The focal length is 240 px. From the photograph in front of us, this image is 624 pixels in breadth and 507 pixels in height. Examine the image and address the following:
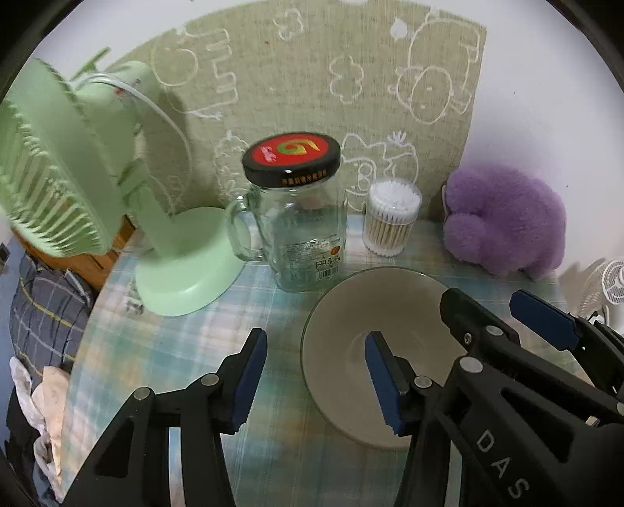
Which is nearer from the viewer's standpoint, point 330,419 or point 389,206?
point 330,419

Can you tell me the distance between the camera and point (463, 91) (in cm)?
16.3

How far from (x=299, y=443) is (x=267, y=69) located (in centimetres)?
35.1

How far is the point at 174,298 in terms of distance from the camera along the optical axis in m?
0.23

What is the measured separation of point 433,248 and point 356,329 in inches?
6.69

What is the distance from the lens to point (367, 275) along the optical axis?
0.17 m

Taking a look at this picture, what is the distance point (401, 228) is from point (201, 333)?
0.766 feet

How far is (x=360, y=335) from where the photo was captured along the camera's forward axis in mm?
176

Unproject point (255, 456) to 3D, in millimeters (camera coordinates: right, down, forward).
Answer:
(-49, 154, 152)

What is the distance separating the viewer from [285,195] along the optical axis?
0.15 metres

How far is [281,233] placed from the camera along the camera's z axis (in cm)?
17.8

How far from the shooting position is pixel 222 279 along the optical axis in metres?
0.25

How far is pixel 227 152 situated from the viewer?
263 mm

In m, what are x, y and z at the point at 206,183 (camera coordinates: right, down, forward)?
(-0.153, -0.126, 0.301)

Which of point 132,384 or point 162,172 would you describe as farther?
point 162,172

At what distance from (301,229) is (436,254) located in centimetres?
18.3

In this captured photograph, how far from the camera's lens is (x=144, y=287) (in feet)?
0.80

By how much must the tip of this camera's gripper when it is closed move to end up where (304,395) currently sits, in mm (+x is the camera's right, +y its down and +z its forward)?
(-8, 71, 55)

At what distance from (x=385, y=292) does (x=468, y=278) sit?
14.7cm

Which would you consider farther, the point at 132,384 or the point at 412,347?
the point at 132,384

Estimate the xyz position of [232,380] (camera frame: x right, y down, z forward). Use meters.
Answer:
(-0.028, 0.038, 0.074)

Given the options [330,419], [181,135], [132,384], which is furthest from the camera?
[181,135]

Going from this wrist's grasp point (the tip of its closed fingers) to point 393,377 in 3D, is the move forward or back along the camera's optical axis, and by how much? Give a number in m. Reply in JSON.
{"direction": "back", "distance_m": 0.057}

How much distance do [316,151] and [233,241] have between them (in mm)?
110

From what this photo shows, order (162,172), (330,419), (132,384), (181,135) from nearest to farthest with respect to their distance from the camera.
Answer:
(330,419) → (132,384) → (181,135) → (162,172)

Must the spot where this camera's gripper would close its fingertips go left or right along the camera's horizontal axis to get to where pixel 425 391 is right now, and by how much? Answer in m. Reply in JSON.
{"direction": "right", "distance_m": 0.035}

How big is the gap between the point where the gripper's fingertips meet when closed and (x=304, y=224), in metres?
0.08
